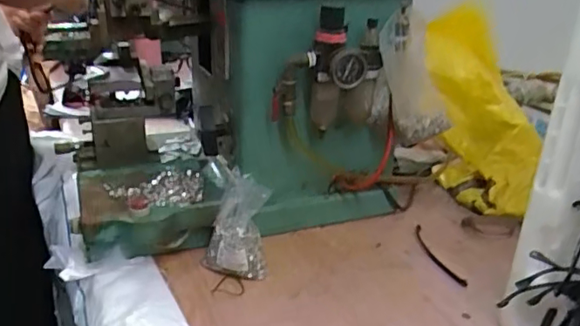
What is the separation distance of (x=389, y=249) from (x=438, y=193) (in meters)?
0.205

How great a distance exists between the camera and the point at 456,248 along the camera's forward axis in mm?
723

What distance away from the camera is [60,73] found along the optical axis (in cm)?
153.0

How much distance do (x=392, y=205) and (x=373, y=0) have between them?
11.50 inches

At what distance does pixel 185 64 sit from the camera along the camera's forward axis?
5.190 ft

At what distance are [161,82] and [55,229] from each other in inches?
11.06

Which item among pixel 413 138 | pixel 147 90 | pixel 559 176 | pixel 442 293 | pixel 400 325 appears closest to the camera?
pixel 559 176

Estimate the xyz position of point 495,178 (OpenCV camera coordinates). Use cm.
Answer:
(30.3, 2.2, 82.0)

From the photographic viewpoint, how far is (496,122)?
838 mm

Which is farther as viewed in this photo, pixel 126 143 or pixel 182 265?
pixel 126 143

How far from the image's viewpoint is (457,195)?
2.770 feet

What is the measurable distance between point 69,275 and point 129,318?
0.403 feet

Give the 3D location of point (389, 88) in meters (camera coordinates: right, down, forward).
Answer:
(0.124, -0.093, 0.689)

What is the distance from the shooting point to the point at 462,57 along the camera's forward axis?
0.987 m

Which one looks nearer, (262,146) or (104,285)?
(104,285)

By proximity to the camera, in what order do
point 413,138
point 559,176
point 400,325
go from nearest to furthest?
point 559,176 < point 400,325 < point 413,138

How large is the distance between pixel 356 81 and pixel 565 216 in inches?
9.87

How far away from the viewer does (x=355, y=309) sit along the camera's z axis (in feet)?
1.947

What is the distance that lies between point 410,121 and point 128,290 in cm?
38.7

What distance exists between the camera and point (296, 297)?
604 millimetres

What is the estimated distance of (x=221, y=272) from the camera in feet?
2.101

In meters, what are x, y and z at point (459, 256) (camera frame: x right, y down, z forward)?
(0.213, 0.118, 0.704)

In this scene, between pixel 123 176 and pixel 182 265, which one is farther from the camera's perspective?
pixel 123 176
